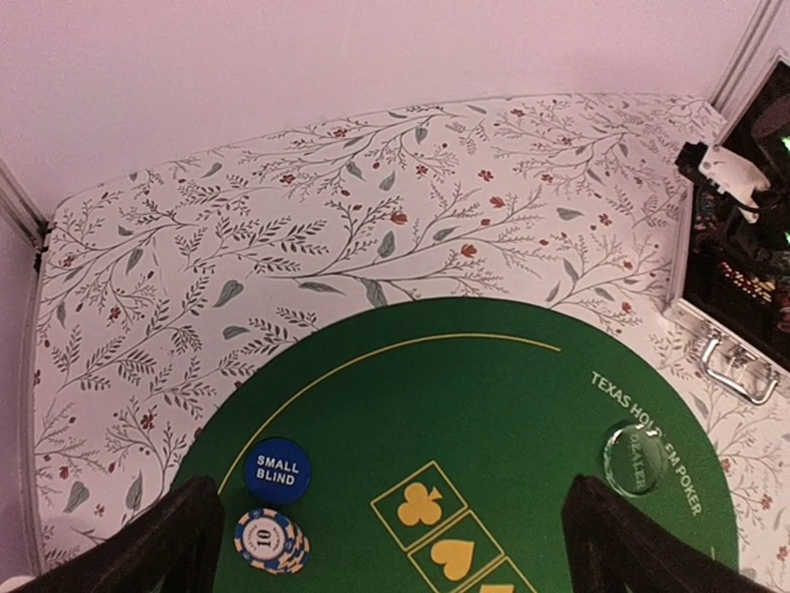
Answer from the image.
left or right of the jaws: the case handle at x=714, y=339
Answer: Right.
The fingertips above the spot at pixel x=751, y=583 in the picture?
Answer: Yes.
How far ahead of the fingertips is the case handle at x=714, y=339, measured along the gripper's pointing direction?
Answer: Approx. 21.1 cm.
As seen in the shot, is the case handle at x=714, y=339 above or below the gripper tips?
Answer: Above.
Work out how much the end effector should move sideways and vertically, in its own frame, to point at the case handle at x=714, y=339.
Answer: 31.0 cm to the right / 9.3 cm down.
